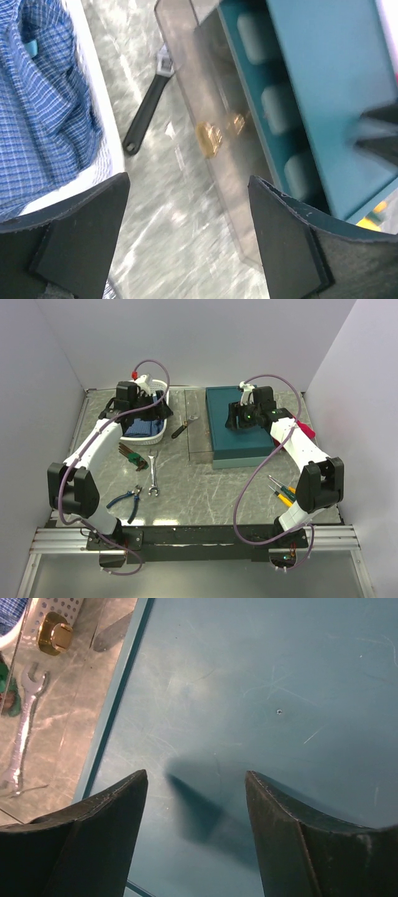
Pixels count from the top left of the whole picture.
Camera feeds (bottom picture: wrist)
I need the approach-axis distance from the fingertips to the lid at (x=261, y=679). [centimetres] 4.4 centimetres
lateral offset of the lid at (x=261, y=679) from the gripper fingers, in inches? 1.6 inches right
